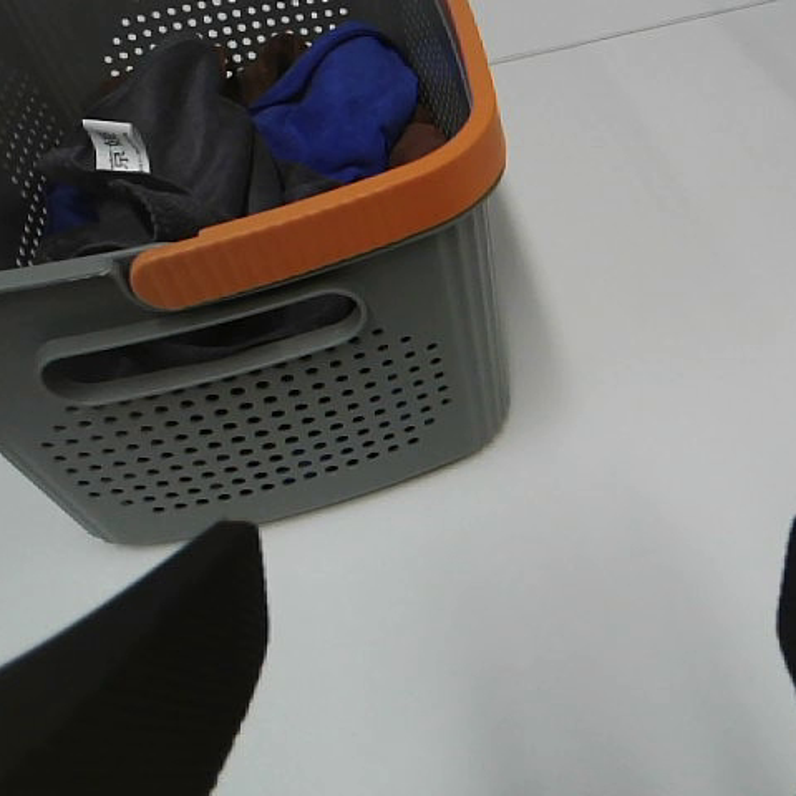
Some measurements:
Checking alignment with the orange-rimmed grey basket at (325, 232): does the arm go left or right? left
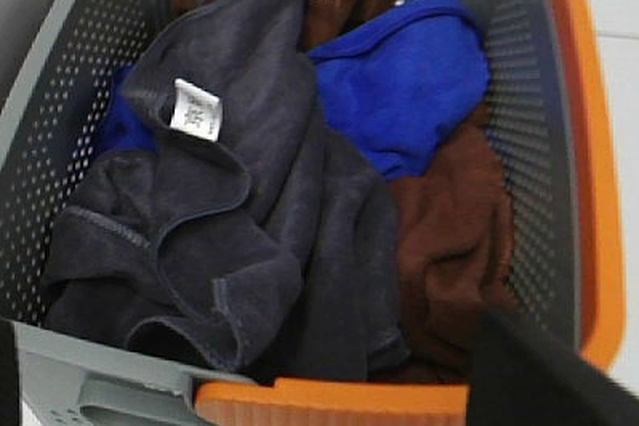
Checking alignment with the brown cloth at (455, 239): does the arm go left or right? right
